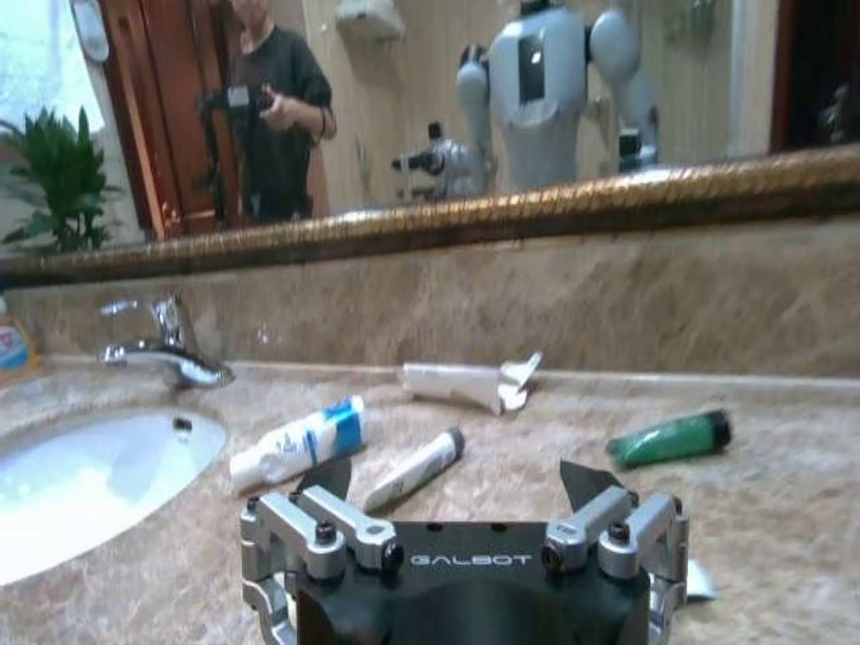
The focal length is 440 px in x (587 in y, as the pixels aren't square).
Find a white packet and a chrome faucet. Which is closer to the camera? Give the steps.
White packet: pixel (464, 384), depth ≈ 51.0 cm
Chrome faucet: pixel (156, 350), depth ≈ 67.2 cm
Comparison: 51.0 < 67.2
Closer: white packet
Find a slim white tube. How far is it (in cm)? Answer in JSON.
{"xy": [414, 468], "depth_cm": 40.2}
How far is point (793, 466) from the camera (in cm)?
35.7
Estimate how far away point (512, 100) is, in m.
1.22
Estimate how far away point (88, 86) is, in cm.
144.5
